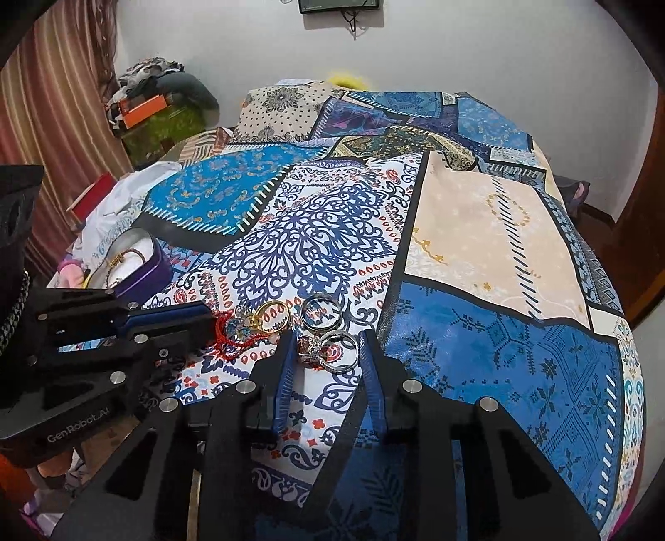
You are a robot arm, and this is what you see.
distance camera to point (339, 353) (millimetres) = 119
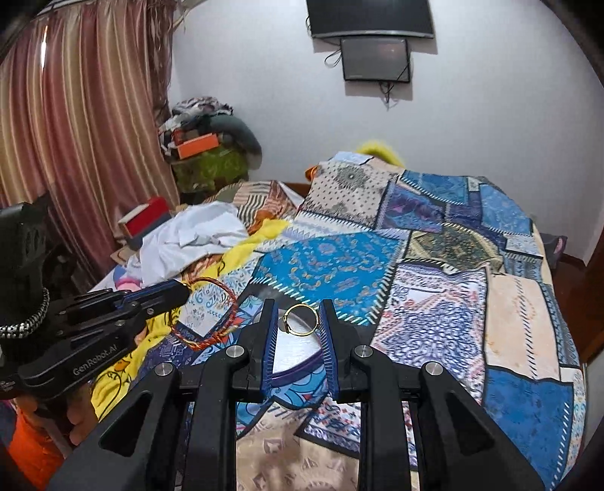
distance camera to point (416, 121) (millimetres) = 1107
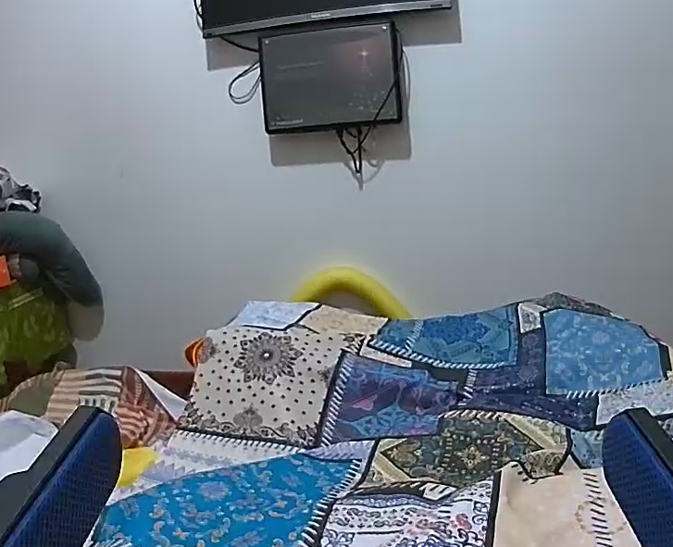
distance camera to point (667, 72) (millimetres) = 1411
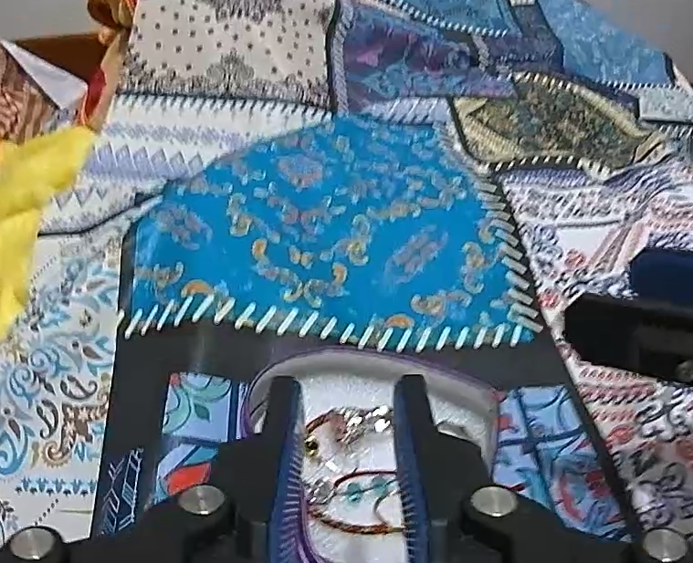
distance camera to point (681, 376) (millimetres) = 104
